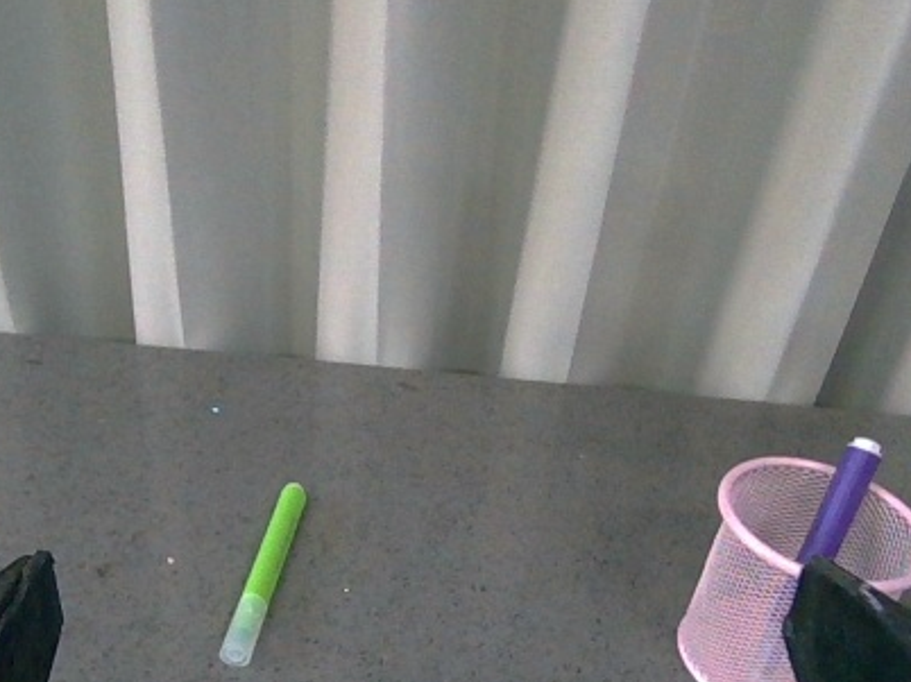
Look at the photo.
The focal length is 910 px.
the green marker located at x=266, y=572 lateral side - Left.
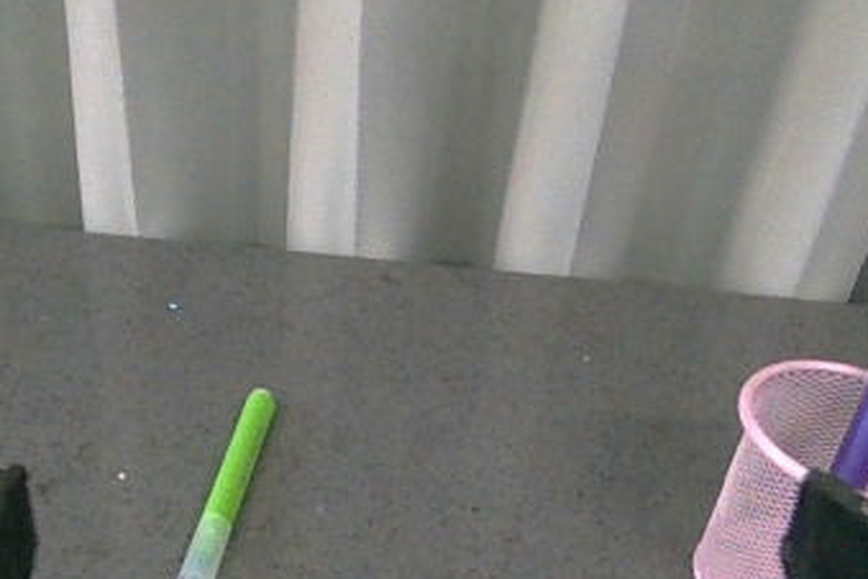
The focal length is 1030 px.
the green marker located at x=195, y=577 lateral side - Left.
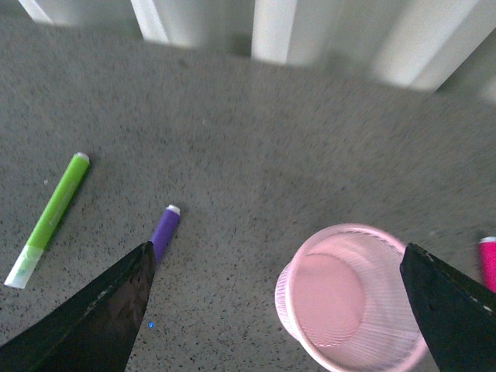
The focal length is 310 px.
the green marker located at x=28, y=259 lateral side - Left.
